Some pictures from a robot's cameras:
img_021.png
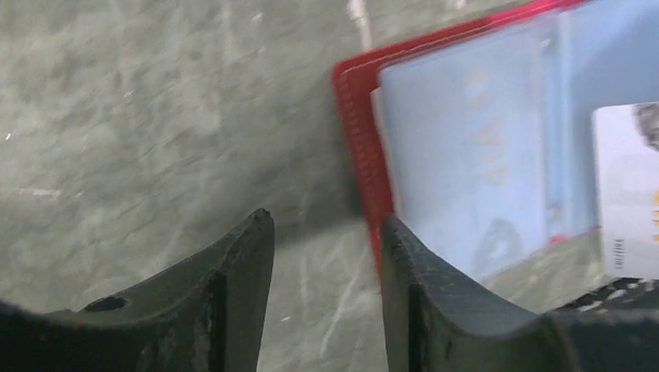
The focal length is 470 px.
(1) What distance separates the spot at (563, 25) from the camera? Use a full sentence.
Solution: Judging by eye, the spot at (563, 25) is 15.9 cm from the camera.
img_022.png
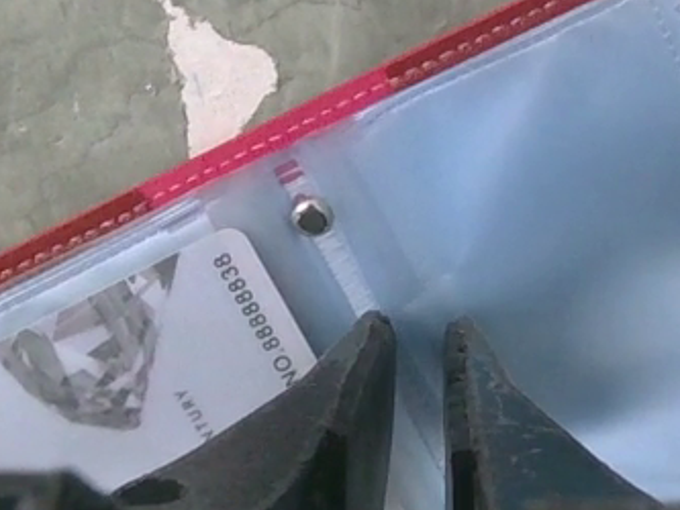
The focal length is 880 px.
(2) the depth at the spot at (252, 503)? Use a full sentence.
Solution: The distance between the lens and the spot at (252, 503) is 7.5 cm.
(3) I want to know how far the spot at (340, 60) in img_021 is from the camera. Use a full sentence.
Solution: The camera depth at the spot at (340, 60) in img_021 is 14.6 cm.
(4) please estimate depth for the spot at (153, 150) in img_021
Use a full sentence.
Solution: The z-distance from the camera to the spot at (153, 150) in img_021 is 13.9 cm.
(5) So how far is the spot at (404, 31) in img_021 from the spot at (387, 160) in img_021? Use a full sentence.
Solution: The spot at (387, 160) in img_021 lies at a distance from the spot at (404, 31) in img_021 of about 4.3 cm.
